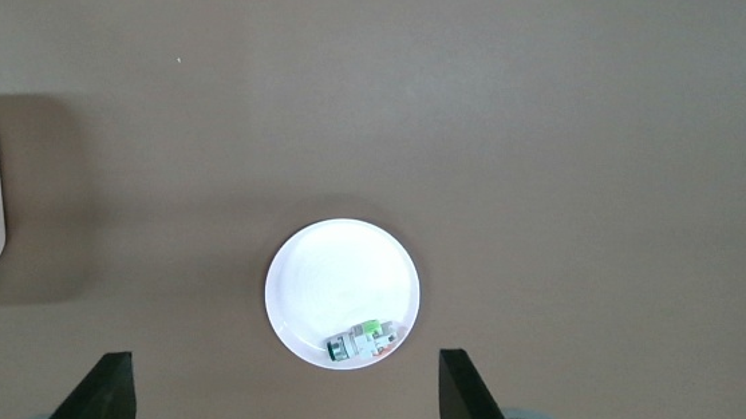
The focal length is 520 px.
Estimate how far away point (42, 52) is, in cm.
61.8
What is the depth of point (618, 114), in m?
0.614
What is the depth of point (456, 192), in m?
0.624
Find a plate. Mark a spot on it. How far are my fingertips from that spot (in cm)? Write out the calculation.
Where the fingertips would meet: pixel (286, 360), depth ≈ 16.4 cm
Plate: pixel (342, 273), depth ≈ 63.1 cm
Forward = object depth − fingertip depth = 63.1 − 16.4 = 46.7 cm
Right of the fingertips ≈ 3.7 cm
Down from the fingertips ≈ 6.4 cm
Straight-line distance = √(forward² + right² + down²) = √(46.7² + 3.7² + 6.4²) = 47.3 cm
